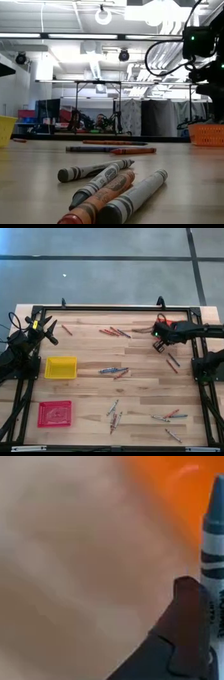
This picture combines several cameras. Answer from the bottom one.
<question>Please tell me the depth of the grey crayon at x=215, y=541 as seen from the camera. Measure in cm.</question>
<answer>9.2 centimeters.</answer>
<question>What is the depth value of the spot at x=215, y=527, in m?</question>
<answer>0.091 meters.</answer>
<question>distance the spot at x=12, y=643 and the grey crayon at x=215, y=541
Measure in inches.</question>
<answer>4.3 inches.</answer>
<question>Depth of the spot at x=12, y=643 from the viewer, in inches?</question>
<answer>6.9 inches.</answer>
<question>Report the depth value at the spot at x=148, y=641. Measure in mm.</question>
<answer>72 millimeters.</answer>
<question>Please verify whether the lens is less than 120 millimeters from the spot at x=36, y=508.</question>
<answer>No.</answer>
